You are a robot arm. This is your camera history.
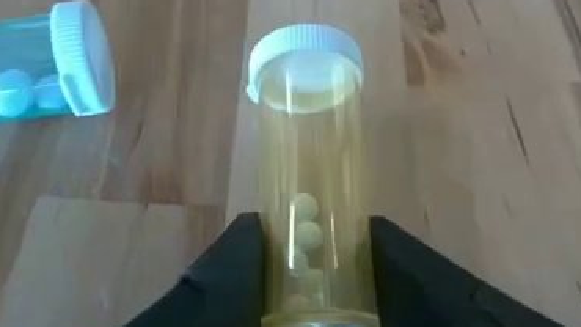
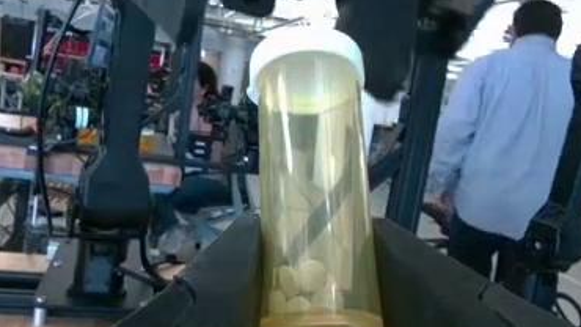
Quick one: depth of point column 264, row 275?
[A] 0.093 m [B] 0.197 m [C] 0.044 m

A

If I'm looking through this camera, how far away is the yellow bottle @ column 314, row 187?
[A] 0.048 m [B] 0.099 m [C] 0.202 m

B

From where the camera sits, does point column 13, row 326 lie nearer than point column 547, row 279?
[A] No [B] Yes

B

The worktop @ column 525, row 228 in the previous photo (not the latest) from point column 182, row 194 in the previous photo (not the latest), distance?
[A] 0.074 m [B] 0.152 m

A

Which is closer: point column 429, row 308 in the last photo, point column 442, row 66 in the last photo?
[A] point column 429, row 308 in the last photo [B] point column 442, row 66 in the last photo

A

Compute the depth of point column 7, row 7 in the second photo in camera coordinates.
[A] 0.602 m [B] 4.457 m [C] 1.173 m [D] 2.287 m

B

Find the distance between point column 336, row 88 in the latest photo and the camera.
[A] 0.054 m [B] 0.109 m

B

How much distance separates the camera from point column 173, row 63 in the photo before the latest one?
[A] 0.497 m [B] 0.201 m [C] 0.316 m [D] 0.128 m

D

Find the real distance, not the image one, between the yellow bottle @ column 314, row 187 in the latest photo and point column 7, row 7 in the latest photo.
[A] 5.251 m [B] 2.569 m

A

